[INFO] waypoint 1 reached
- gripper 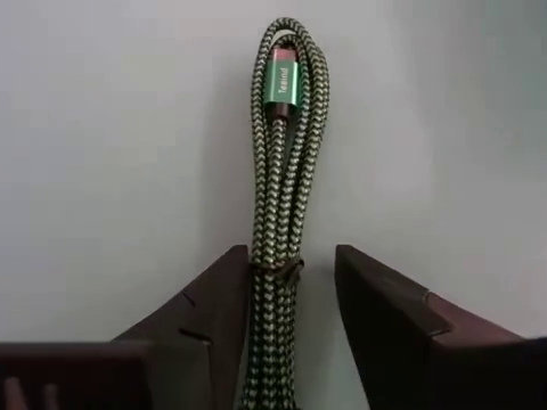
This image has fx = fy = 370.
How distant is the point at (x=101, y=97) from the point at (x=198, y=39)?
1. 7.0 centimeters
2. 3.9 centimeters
2

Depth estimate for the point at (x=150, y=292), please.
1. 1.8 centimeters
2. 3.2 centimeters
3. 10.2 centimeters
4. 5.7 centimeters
3

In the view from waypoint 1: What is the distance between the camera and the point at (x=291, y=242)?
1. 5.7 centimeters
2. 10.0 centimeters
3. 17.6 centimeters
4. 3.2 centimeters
2

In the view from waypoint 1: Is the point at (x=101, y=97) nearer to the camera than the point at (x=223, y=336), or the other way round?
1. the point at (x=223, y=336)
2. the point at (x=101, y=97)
1

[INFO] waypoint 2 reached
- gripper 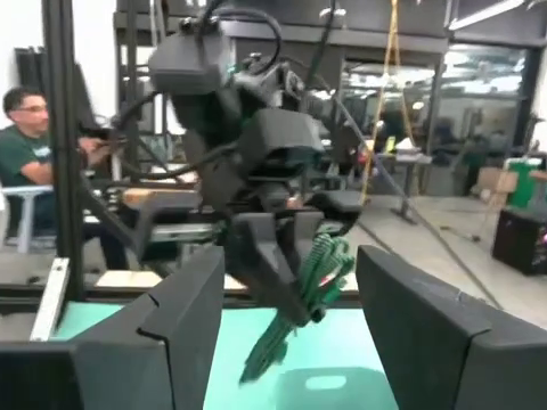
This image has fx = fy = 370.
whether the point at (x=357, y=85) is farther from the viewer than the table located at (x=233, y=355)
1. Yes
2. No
1

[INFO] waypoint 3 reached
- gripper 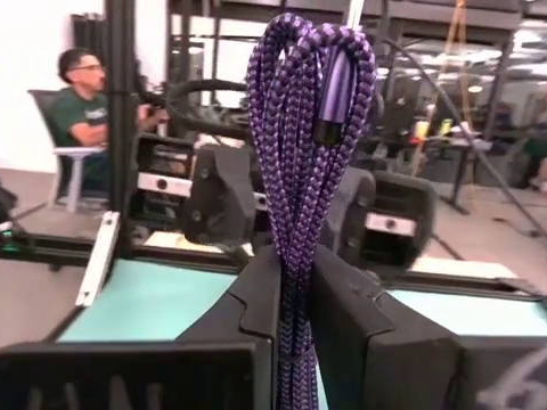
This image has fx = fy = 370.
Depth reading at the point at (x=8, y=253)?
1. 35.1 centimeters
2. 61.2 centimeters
2

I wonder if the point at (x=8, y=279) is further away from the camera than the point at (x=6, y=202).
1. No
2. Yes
2

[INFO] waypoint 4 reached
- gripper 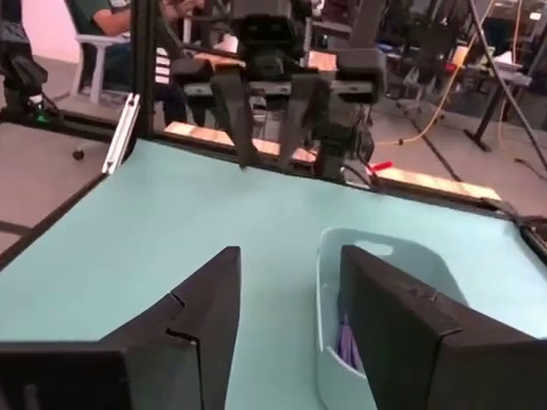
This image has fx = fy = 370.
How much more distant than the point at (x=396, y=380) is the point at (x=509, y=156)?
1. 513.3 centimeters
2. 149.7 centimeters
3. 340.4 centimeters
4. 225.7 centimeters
3

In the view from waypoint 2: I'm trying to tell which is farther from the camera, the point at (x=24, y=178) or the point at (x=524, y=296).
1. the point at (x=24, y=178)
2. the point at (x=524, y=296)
2

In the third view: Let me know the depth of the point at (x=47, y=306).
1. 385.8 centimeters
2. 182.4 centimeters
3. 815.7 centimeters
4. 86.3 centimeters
2

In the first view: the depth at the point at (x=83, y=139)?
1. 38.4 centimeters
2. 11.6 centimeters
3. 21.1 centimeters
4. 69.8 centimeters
2

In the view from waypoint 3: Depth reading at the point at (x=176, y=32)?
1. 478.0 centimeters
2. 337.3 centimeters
2

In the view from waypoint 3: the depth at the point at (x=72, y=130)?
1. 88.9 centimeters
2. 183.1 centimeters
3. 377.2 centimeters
2

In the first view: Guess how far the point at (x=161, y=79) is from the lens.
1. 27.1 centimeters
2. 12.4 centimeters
2

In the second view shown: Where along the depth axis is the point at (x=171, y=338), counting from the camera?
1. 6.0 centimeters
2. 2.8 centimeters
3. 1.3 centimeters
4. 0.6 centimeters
1

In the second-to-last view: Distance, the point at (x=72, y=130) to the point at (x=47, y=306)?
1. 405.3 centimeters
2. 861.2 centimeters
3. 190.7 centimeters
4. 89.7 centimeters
4

